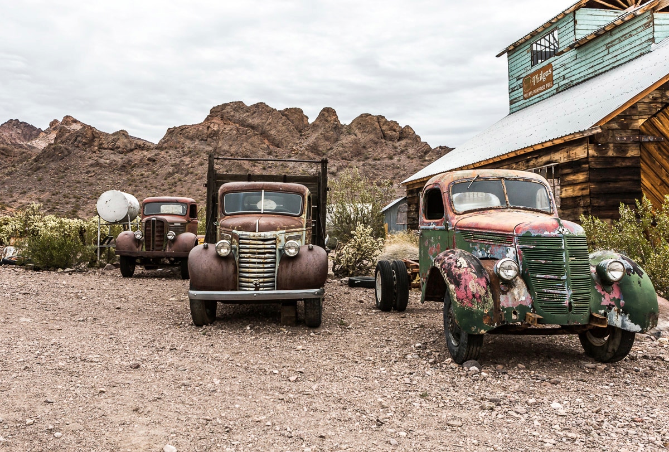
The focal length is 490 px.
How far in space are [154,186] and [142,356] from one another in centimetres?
5241

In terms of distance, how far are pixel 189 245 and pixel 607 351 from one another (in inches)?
383

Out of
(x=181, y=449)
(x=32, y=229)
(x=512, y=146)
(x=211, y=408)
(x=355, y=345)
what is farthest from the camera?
(x=32, y=229)

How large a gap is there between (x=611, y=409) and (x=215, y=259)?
4.68m

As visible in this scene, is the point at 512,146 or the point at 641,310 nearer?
the point at 641,310

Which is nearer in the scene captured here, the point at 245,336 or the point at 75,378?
the point at 75,378

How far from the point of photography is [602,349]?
5.06 meters

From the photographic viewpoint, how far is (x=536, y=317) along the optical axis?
4516 mm

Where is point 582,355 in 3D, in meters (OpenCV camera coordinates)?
(2.76, 1.43, 5.40)

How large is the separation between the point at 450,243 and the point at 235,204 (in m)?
3.38

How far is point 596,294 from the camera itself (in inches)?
186

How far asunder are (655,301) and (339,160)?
60437mm

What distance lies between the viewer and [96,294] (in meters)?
9.36

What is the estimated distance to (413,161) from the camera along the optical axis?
64.6 m

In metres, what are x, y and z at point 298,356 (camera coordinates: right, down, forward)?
(-0.39, 1.43, 5.32)

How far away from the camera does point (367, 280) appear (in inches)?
412

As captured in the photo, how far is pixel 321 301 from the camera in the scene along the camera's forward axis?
6586 mm

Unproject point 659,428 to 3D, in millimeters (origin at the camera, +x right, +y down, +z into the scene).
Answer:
(2332, 1453, 3494)

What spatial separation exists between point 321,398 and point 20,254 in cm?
1282

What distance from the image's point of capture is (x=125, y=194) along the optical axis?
14688 millimetres

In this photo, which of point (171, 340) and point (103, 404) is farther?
point (171, 340)

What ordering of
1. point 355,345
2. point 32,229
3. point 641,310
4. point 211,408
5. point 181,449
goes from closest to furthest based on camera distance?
point 181,449, point 211,408, point 641,310, point 355,345, point 32,229

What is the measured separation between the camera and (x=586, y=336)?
5.29m
